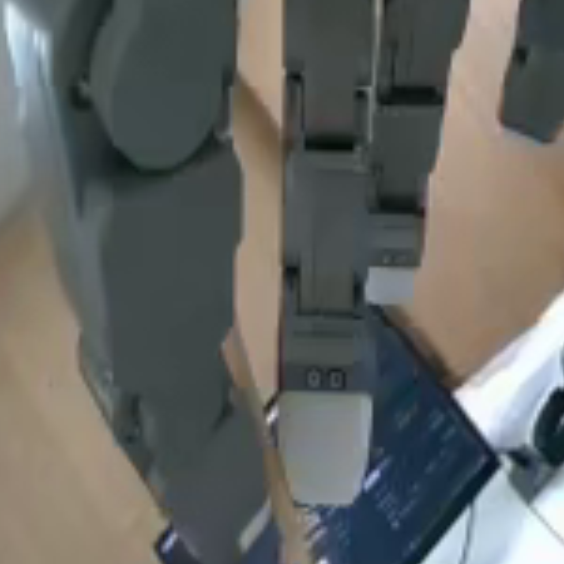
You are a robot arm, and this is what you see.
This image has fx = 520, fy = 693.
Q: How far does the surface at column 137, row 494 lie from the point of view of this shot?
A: 2565 millimeters.
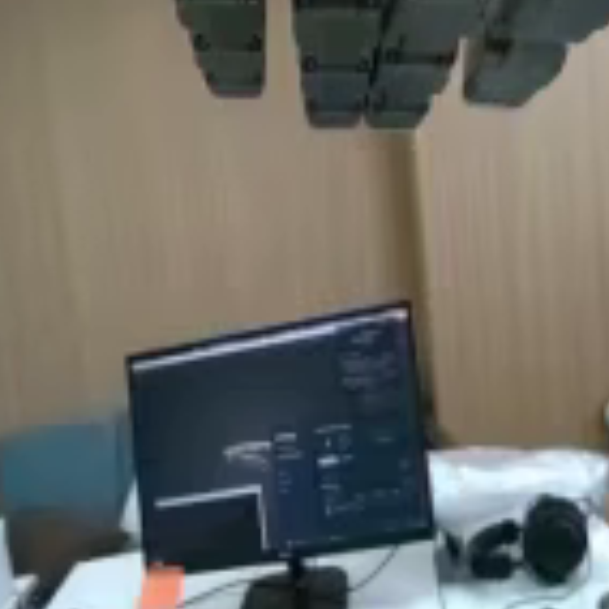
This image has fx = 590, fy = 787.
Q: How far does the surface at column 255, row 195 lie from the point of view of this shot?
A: 2751 millimeters.
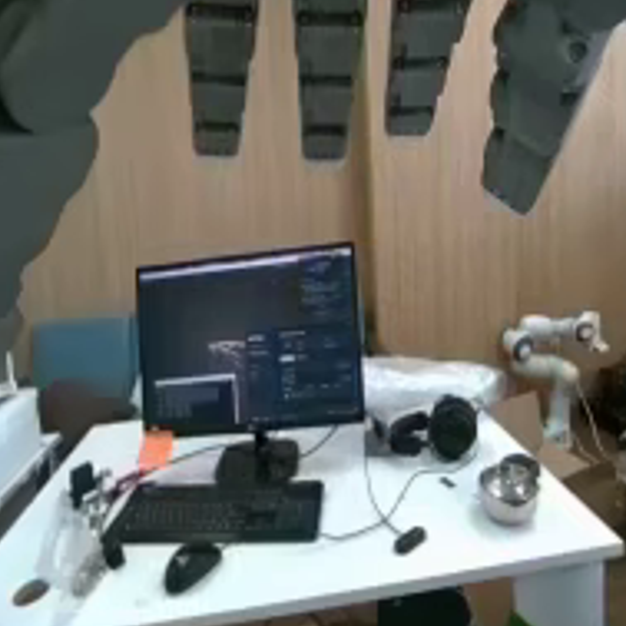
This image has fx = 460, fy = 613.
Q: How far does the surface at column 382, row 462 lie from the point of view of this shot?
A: 1093 millimeters.
